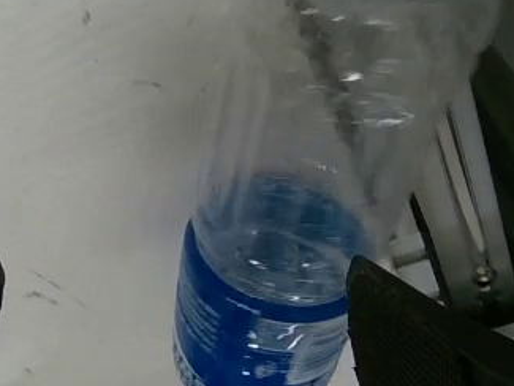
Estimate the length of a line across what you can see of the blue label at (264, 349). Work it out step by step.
Physical span ≈ 5.7 cm
Edges: (176, 307), (327, 380)
Span in pixels = √((327 − 176)² + (380 − 307)²) = 168 px
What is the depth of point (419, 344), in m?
0.098
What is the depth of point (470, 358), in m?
0.083
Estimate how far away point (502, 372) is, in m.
0.077
